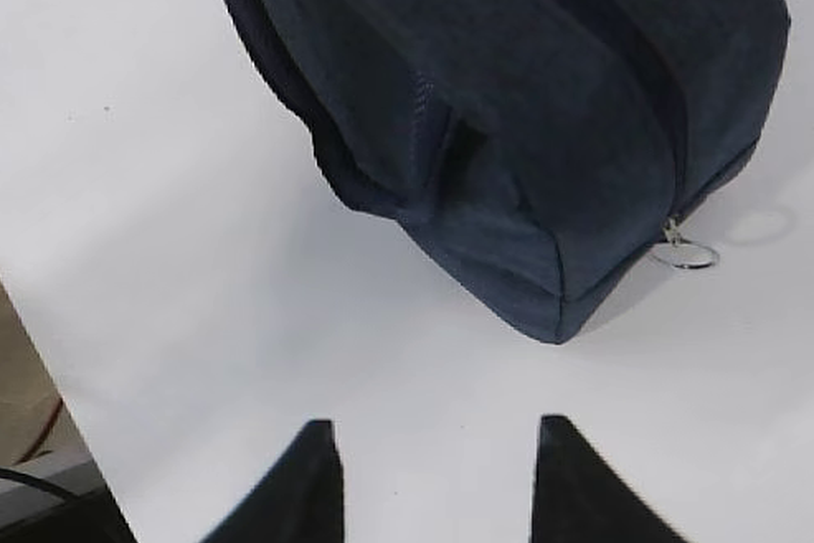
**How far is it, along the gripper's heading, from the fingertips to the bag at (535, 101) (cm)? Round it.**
14 centimetres along the approach axis.

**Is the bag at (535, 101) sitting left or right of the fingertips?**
Pretty sure it's right.

